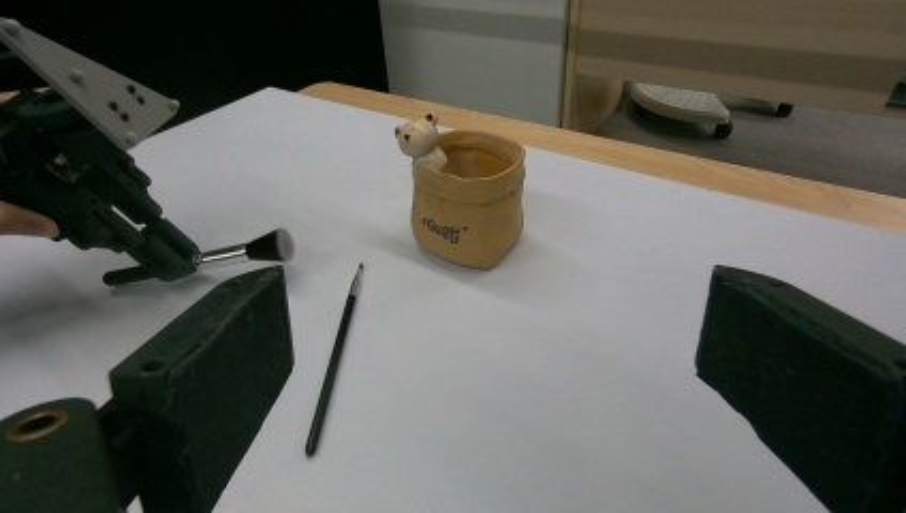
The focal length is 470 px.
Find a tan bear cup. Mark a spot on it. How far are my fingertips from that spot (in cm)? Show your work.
Where the fingertips would meet: pixel (488, 283), depth ≈ 11.2 cm
Tan bear cup: pixel (466, 193), depth ≈ 29.6 cm
Forward = object depth − fingertip depth = 29.6 − 11.2 = 18.4 cm
Right of the fingertips ≈ 0.1 cm
Down from the fingertips ≈ -4.6 cm
Straight-line distance = √(forward² + right² + down²) = √(18.4² + 0.1² + (-4.6)²) = 19.0 cm
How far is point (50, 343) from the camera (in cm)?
31.0
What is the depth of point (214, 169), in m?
0.49
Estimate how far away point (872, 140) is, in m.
1.67
